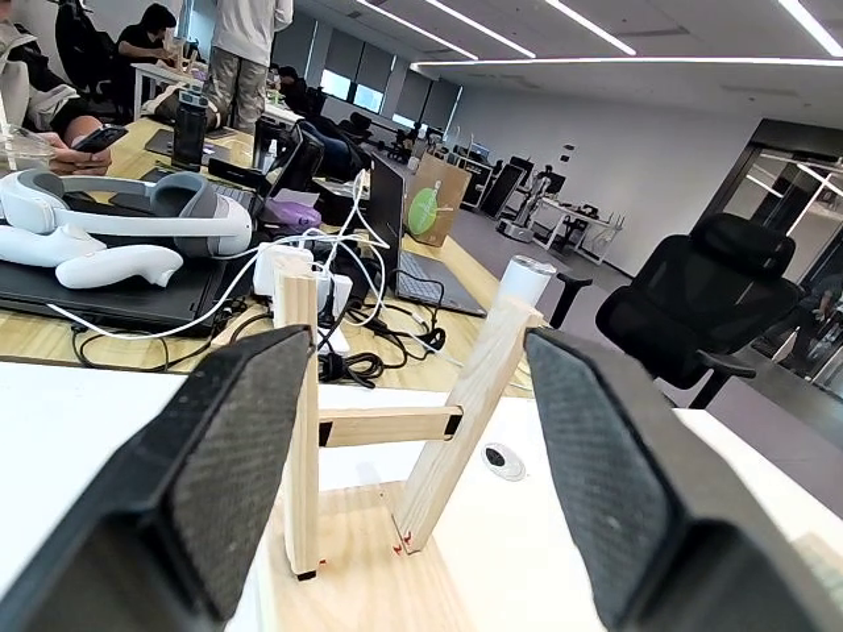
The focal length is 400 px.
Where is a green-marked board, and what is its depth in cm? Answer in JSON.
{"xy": [424, 211], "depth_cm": 134.2}
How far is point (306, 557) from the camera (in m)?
0.268
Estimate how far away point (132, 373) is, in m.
0.414
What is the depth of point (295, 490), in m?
0.250
